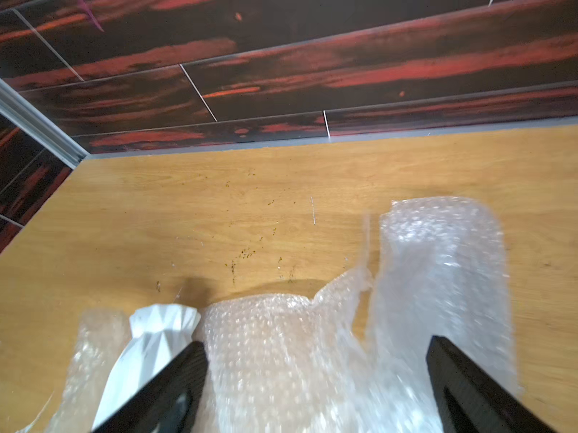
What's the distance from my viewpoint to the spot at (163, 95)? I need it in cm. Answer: 49
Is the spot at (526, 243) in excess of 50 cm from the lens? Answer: no
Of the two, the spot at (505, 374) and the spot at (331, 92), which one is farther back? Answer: spot at (331, 92)
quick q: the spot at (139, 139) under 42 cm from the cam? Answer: no
